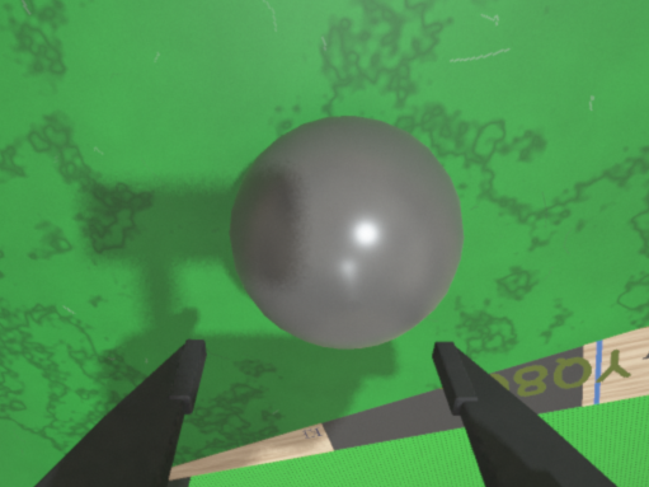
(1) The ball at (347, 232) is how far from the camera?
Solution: 9.5 centimeters.
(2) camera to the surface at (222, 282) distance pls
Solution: 17.5 centimeters.
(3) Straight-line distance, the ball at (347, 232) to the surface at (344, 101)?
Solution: 6.1 centimeters.
